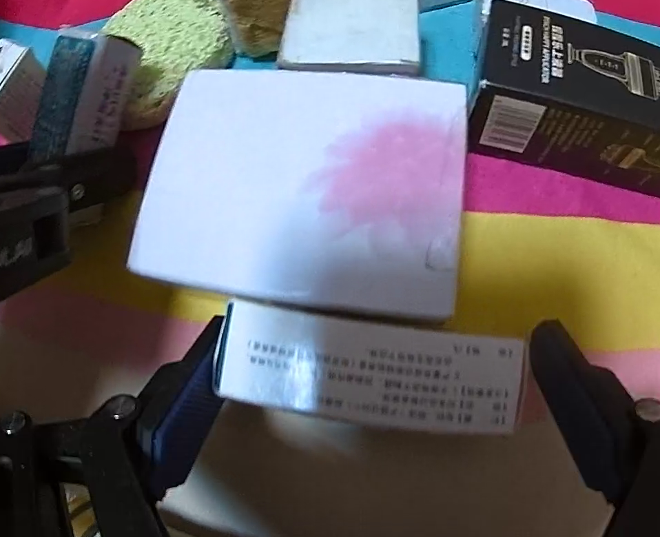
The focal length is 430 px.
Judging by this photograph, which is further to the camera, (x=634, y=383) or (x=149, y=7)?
(x=149, y=7)

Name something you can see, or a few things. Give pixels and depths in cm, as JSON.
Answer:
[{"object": "white printed box", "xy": [375, 374], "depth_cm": 9.6}]

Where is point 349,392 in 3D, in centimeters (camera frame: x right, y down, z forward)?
(0.4, 2.9, 9.6)

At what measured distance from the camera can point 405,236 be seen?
102mm

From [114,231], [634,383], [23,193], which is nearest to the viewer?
[23,193]

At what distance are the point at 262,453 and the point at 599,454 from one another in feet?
0.334

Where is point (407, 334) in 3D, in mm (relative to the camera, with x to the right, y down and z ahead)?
(18, 15, 97)

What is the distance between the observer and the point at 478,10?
5.18 inches

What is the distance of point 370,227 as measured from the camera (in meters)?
0.103

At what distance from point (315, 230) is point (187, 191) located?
3.9 cm

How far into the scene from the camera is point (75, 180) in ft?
0.387

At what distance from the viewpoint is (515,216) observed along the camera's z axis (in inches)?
5.23

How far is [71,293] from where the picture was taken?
0.153 metres

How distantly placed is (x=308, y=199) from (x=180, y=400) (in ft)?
0.191

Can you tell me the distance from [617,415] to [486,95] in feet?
0.293

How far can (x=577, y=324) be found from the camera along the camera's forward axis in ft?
0.401

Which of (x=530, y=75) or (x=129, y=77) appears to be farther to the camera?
(x=129, y=77)

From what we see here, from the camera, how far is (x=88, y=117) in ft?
0.411
